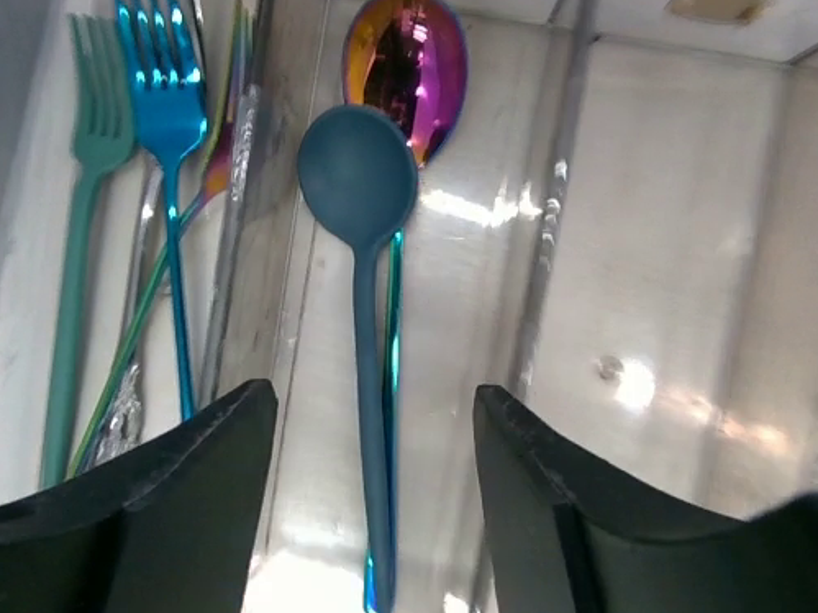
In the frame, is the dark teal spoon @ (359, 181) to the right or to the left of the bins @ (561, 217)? Left
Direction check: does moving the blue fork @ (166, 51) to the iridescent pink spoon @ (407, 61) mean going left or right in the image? Right
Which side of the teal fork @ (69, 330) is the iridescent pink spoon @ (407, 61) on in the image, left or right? Right
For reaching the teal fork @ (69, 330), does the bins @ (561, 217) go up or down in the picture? Down
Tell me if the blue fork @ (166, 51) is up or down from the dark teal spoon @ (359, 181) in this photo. Up
